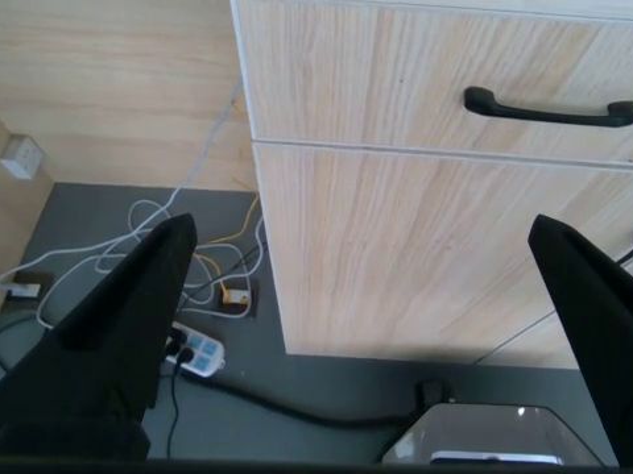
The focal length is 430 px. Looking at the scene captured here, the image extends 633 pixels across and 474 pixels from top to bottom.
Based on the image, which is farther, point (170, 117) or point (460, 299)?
point (170, 117)

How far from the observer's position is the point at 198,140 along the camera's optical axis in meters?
0.917

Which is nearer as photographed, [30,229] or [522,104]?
[522,104]

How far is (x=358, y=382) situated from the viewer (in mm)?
898

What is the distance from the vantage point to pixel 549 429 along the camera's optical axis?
700 millimetres

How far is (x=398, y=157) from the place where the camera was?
13.39 inches

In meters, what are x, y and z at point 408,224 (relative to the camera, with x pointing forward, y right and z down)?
(0.428, 0.091, -0.012)

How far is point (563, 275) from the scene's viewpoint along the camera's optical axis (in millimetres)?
110

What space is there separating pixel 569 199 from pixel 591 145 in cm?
7.3

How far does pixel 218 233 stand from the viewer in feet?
3.358

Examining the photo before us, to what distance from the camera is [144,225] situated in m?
1.024

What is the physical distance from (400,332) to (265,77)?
21.99 inches

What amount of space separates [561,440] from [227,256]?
2.441 feet

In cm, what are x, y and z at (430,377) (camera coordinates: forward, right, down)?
(90.8, 24.4, 30.2)

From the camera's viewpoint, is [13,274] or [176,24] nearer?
[176,24]

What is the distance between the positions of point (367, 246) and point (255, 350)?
21.19 inches

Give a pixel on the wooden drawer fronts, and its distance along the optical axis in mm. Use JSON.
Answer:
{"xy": [467, 237], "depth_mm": 447}

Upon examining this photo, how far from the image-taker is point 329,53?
260 mm
